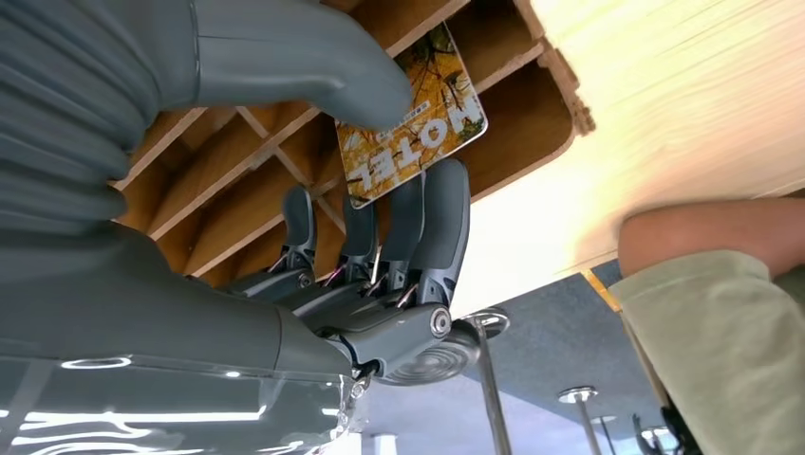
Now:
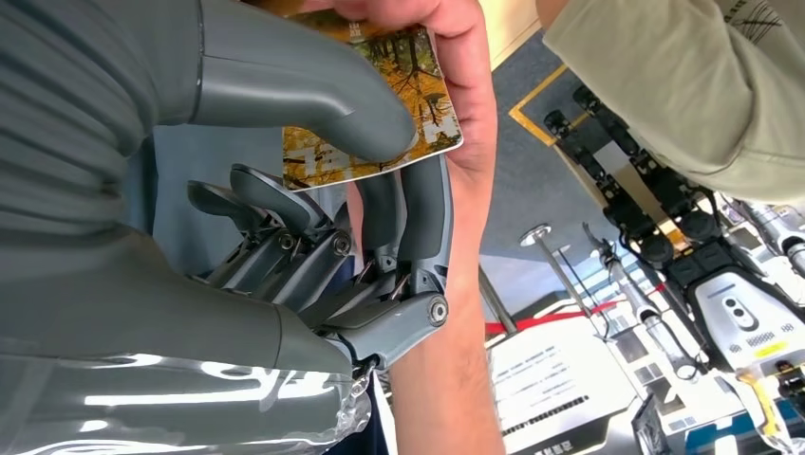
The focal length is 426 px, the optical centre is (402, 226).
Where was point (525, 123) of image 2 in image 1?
[594, 283]
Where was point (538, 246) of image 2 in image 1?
[578, 407]
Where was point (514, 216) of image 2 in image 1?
[558, 368]
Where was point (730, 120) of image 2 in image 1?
out of view
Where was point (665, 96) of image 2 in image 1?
[763, 433]
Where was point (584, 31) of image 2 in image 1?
[666, 304]
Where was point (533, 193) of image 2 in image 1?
[586, 353]
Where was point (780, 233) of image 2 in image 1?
out of view
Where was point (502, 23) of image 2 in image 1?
[573, 246]
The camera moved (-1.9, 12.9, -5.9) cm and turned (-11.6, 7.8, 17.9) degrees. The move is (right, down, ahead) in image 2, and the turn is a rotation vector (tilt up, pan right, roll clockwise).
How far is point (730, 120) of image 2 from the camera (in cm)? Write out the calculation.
Same point in image 1: out of view, so can't triangulate
Depth ≈ 38.7 cm
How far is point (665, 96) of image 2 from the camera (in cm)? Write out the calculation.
Same point in image 1: (763, 433)
Lens distortion: small
With the camera's turn undone = (763, 433) rotated by (11.6, -7.8, -17.9) degrees = (686, 229)
Shift in y = 229 - 96 = 133 px
Pixels from centre = 229 - 226 = 3 px
Depth = (focal length × move down - pixels from centre × move ahead) / shift = (426 × 12.9 - 3 × (-5.9)) / 133 = (5495.4 - (-17.7)) / 133 = 5513.1 / 133 = 41.5 cm
